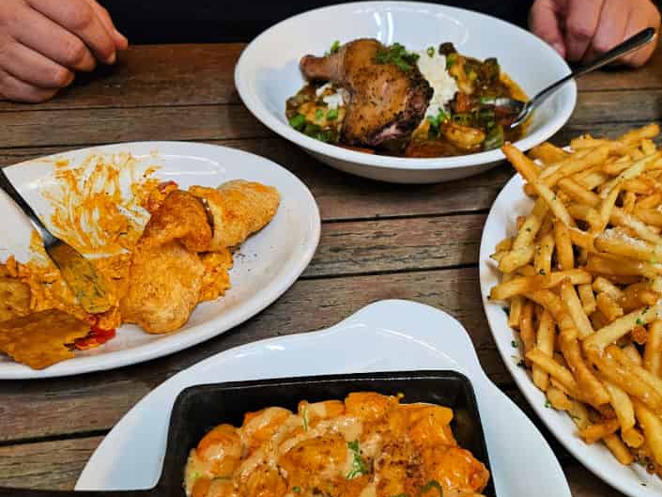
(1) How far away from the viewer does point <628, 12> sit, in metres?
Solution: Roughly 0.65 metres
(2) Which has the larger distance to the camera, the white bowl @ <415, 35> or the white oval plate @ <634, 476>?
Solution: The white bowl
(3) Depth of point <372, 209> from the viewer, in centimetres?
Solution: Roughly 51 centimetres
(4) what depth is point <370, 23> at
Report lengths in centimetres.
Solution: Roughly 63 centimetres
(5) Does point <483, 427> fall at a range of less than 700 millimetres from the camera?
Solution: Yes
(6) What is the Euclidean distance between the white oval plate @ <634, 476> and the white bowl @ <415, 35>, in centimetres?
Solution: Roughly 43 centimetres
